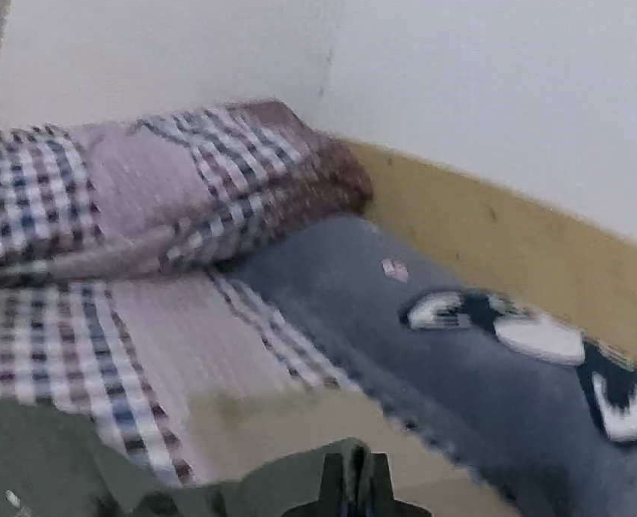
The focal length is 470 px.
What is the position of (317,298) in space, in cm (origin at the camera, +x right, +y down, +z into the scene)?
(-0.2, 7.9, 93.2)

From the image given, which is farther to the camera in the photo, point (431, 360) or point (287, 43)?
point (287, 43)

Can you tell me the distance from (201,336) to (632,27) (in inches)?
43.41

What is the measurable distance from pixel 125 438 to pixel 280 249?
2.136 feet

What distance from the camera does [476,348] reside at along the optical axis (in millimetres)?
648

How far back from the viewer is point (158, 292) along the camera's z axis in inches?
35.50

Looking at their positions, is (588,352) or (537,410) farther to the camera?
(588,352)

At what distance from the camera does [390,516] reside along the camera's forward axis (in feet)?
0.276

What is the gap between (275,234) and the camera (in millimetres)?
1090

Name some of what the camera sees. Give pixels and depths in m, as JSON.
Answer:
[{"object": "grey pillow", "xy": [509, 369], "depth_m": 0.587}, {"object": "rolled checked quilt", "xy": [132, 188], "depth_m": 0.856}, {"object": "tan folded garment", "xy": [283, 429], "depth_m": 0.556}, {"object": "wooden headboard", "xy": [585, 247], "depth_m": 0.793}, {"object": "bed", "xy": [179, 331], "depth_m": 0.771}]

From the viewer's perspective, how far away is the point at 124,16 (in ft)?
3.587

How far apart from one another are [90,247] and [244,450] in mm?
523

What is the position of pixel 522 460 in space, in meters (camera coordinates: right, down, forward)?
(0.255, 0.245, 0.498)

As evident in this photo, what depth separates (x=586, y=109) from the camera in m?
0.858

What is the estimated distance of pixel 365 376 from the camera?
0.735 metres

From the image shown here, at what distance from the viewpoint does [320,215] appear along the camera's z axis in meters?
1.150

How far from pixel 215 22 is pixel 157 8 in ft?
0.614
